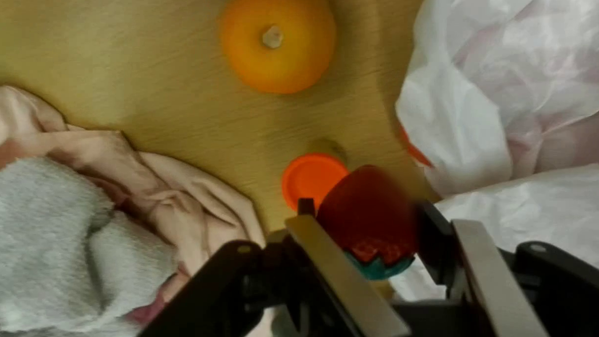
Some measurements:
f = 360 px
The camera is separated from the red strawberry toy @ (369,213) by 143 millimetres.
Judging by eye, pixel (81,35) is 303 millimetres from the camera.
The z-distance from the camera to pixel (145,85) is 310 millimetres.
Pixel (327,130) sits 296 millimetres from the camera.
